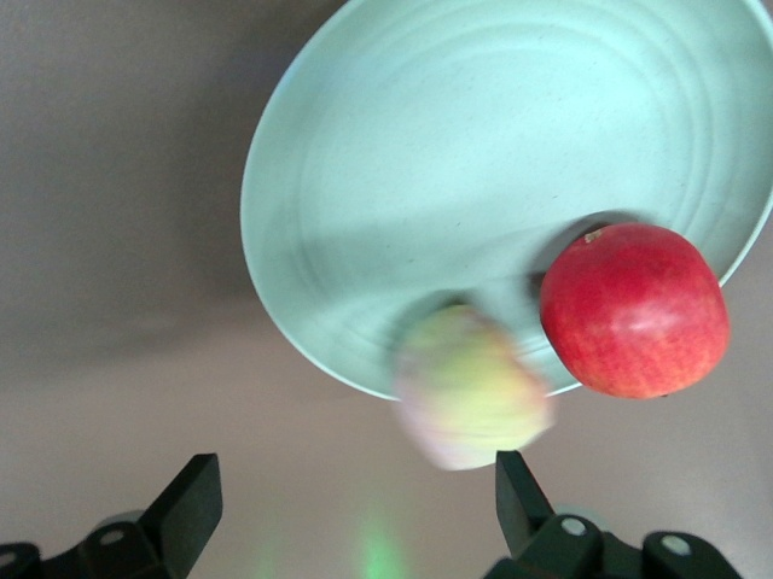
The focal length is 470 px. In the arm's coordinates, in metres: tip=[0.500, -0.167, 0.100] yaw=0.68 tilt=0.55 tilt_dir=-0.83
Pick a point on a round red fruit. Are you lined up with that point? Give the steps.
Round red fruit: at (634, 310)
Spot straight below the gripper: (358, 291)
Error right in the image ≈ 0.113 m
Error up in the image ≈ 0.025 m (measured parallel to the ground, though from here the point appears below the landing spot)
Image right, in the arm's axes = (cos(yaw), sin(yaw)) = (cos(0.68), sin(0.68)) = (0.778, 0.629)
Image up, in the arm's axes = (-sin(yaw), cos(yaw)) = (-0.629, 0.778)
Move = error right * image right + error up * image up = 0.113 * (0.778, 0.629) + 0.025 * (-0.629, 0.778) = (0.072, 0.091) m
Goal = tip + move = (0.500, -0.167) + (0.072, 0.091) = (0.572, -0.076) m
Length of the move = sqrt(0.072^2 + 0.091^2) = 0.116 m
Lined up (within 0.02 m)? 0.116 >= 0.02, so no
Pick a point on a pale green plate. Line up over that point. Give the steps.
Pale green plate: at (400, 181)
Spot straight below the gripper: (358, 291)
Error right in the image ≈ 0.022 m
Error up in the image ≈ 0.058 m
Image right, in the arm's axes = (cos(yaw), sin(yaw)) = (cos(0.68), sin(0.68)) = (0.778, 0.629)
Image up, in the arm's axes = (-sin(yaw), cos(yaw)) = (-0.629, 0.778)
Move = error right * image right + error up * image up = 0.022 * (0.778, 0.629) + 0.058 * (-0.629, 0.778) = (-0.019, 0.059) m
Goal = tip + move = (0.500, -0.167) + (-0.019, 0.059) = (0.481, -0.108) m
Length of the move = sqrt((-0.019)^2 + 0.059^2) = 0.062 m
Already lined up (within 0.02 m)? 0.062 >= 0.02, so no
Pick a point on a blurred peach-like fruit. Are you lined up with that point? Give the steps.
Blurred peach-like fruit: at (471, 387)
Spot straight below the gripper: (358, 291)
Error right in the image ≈ 0.050 m
Error up in the image ≈ -0.017 m
Image right, in the arm's axes = (cos(yaw), sin(yaw)) = (cos(0.68), sin(0.68)) = (0.778, 0.629)
Image up, in the arm's axes = (-sin(yaw), cos(yaw)) = (-0.629, 0.778)
Move = error right * image right + error up * image up = 0.050 * (0.778, 0.629) + (-0.017) * (-0.629, 0.778) = (0.050, 0.018) m
Goal = tip + move = (0.500, -0.167) + (0.050, 0.018) = (0.550, -0.149) m
Length of the move = sqrt(0.050^2 + 0.018^2) = 0.053 m
Lined up (within 0.02 m)? 0.053 >= 0.02, so no
